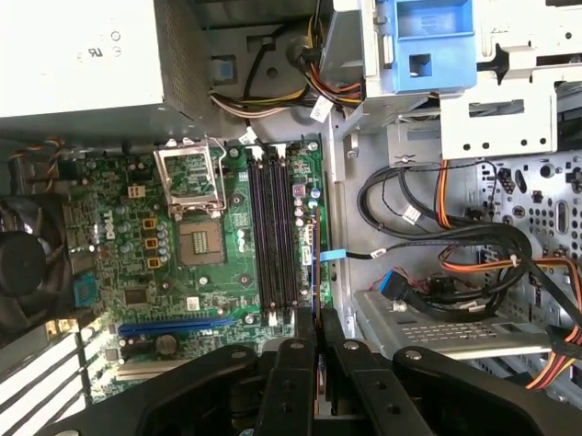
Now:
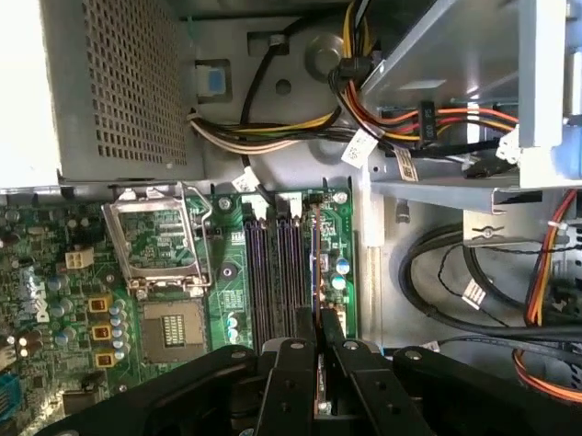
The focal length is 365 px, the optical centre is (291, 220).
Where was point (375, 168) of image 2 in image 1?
[336, 126]
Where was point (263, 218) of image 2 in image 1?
[260, 159]
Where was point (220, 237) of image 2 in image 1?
[231, 176]
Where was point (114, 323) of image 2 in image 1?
[160, 236]
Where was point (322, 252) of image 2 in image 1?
[301, 184]
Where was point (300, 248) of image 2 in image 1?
[286, 181]
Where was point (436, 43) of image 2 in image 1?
[342, 36]
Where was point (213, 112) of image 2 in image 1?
[224, 91]
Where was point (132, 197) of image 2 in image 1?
[174, 144]
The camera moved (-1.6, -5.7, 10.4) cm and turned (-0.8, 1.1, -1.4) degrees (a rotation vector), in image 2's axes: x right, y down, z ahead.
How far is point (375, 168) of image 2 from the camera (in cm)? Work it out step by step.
In image 1: (336, 126)
Lens distortion: small
Corrected for the turn = (336, 126) rotated by (0.8, -1.1, 1.4) degrees = (331, 122)
Shift in y = 122 - 168 = -46 px
Pixels from centre = 122 - 220 = -98 px
Depth = (focal length * move down - pixels from centre * move ahead) / shift = (365 * (-5.7) - (-98) * 10.4) / (-46) = (-2080.5 - (-1019.2)) / (-46) = -1061.3 / (-46) = 23.1 cm
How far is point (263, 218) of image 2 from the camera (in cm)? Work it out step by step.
In image 1: (260, 159)
Lens distortion: small
Corrected for the turn = (260, 159) rotated by (0.8, -1.1, 1.4) degrees = (254, 153)
Shift in y = 153 - 218 = -65 px
Pixels from centre = 153 - 220 = -67 px
Depth = (focal length * move down - pixels from centre * move ahead) / shift = (365 * (-5.7) - (-67) * 10.4) / (-65) = (-2080.5 - (-696.8)) / (-65) = -1383.7 / (-65) = 21.3 cm
